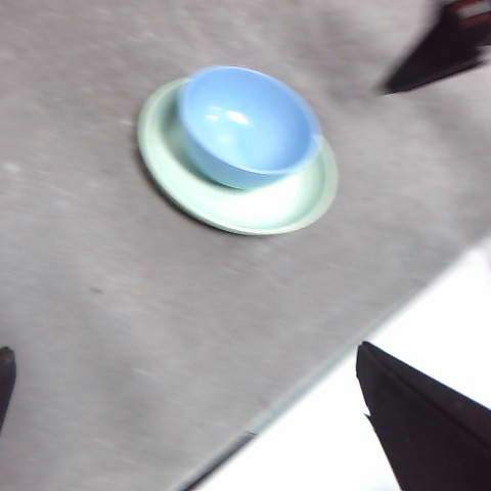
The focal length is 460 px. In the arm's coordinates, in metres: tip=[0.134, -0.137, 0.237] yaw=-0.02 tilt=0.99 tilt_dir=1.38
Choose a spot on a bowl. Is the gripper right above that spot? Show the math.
Bowl: at (247, 123)
Going straight down, the gripper lands at: (104, 485)
Offset right in the picture ≈ 0.110 m
Offset up in the picture ≈ 0.338 m
Picture right, in the arm's axes = (cos(yaw), sin(yaw)) = (cos(-0.02), sin(-0.02)) = (1.000, -0.020)
Picture up, in the arm's axes = (-sin(yaw), cos(yaw)) = (0.020, 1.000)
Move = offset right × picture right + offset up × picture up = 0.110 × (1.000, -0.020) + 0.338 × (0.020, 1.000) = (0.117, 0.336) m
New position = tip + move = (0.134, -0.137) + (0.117, 0.336) = (0.251, 0.199) m
Length of the move = √(0.117² + 0.336²) = 0.356 m
Lined up (within 0.02 m)? 0.356 ≥ 0.02, so no
